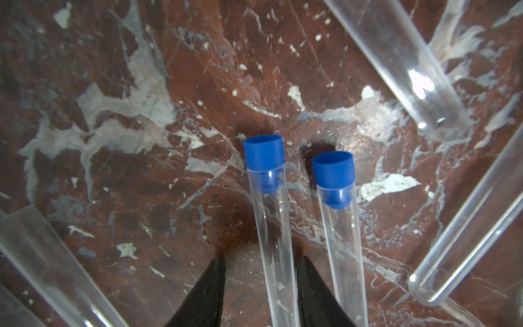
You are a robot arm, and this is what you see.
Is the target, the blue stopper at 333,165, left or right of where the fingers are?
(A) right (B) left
(A) right
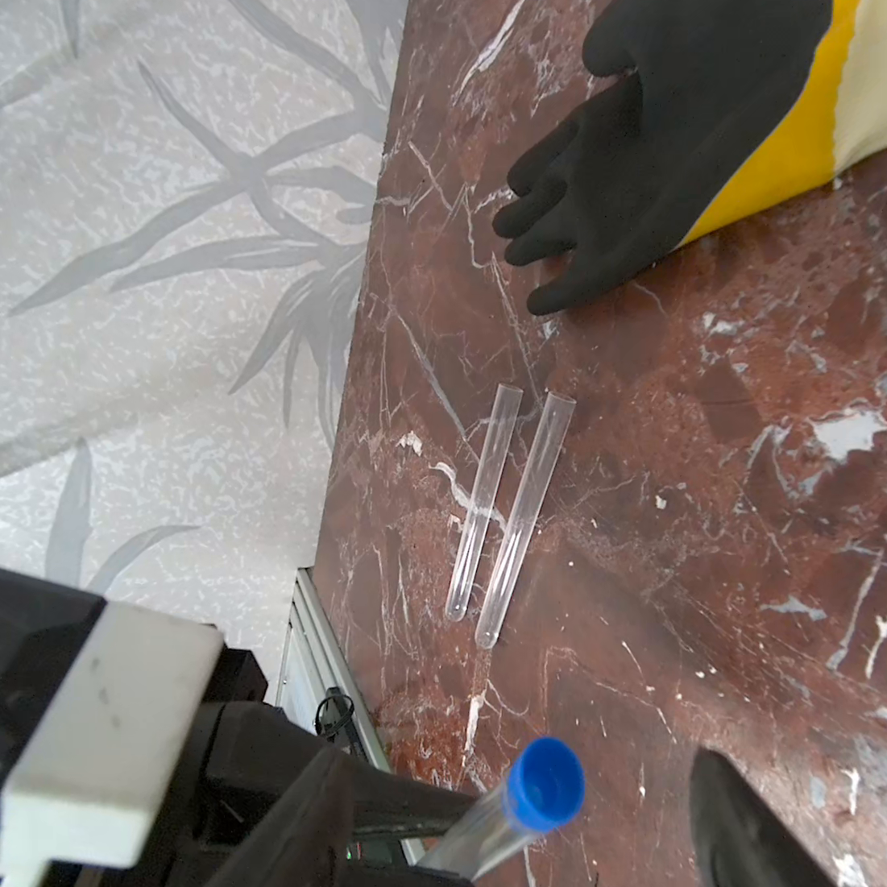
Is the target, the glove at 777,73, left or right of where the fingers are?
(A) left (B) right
(B) right
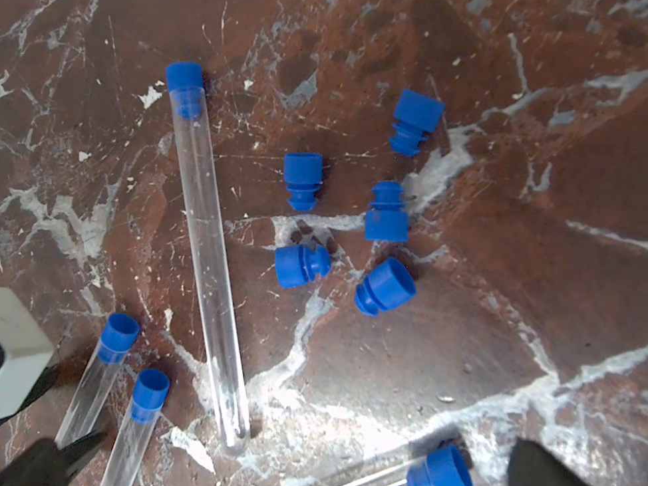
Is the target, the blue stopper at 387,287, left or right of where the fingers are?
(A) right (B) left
(A) right
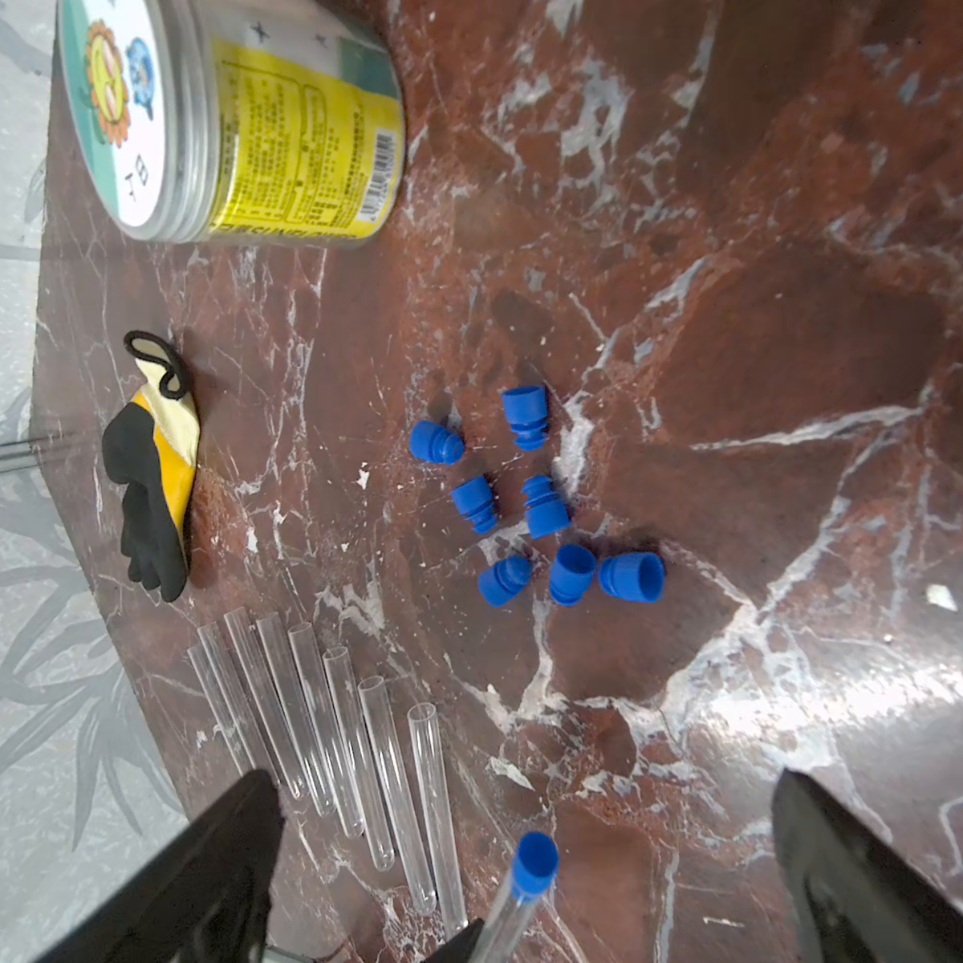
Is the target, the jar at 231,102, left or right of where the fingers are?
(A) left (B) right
(A) left
